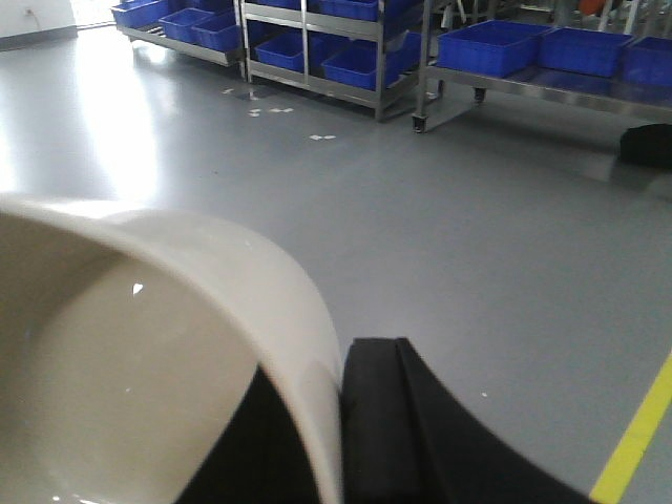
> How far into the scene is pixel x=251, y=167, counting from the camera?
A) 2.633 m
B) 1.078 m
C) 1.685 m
A)
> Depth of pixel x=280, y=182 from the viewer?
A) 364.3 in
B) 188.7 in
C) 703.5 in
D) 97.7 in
D)
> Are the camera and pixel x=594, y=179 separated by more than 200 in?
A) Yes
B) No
B)
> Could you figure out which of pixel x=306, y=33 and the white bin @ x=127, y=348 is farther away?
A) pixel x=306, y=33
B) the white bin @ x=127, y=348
A)
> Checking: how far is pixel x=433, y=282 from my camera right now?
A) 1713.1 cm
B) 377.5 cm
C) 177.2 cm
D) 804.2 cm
C)
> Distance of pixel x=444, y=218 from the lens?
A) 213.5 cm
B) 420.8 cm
A)
